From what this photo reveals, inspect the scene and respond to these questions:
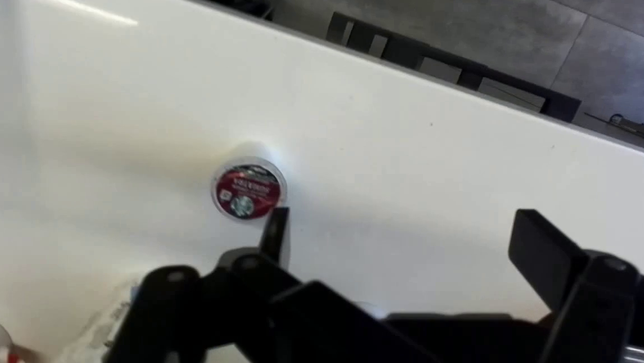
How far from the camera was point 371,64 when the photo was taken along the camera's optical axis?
0.960ft

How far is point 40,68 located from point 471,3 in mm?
1144

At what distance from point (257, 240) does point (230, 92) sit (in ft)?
0.392

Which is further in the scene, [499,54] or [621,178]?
[499,54]

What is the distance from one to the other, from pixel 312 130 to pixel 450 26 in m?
1.023

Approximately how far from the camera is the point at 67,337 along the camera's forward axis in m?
0.358

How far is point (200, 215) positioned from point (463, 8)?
1091mm

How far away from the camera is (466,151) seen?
32.1 cm

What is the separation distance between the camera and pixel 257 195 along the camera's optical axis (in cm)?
30.7

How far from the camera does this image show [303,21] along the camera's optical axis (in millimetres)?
1149

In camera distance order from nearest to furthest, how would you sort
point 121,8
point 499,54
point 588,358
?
point 588,358 < point 121,8 < point 499,54

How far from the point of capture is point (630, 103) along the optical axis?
4.206 ft

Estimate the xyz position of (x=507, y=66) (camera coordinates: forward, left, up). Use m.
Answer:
(1.223, -0.548, 0.340)

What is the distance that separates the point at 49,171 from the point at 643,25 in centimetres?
150.3

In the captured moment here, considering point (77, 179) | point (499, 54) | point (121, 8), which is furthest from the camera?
point (499, 54)

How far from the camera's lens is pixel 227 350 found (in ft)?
1.246

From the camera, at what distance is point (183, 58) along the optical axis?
27.8 cm

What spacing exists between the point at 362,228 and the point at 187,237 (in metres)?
0.141

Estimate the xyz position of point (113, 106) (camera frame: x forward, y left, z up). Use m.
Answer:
(0.287, 0.145, 0.052)

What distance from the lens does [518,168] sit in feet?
1.083

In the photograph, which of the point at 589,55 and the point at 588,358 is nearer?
the point at 588,358

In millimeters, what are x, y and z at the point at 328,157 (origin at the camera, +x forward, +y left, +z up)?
(316, -5, 19)
